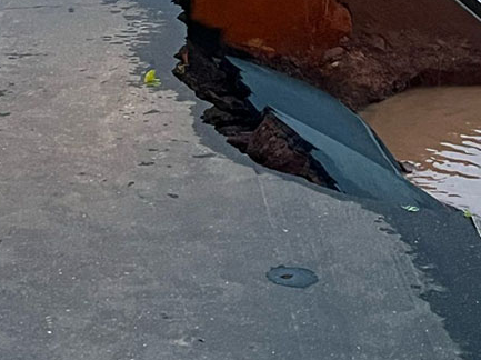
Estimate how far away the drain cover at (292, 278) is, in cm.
459.8
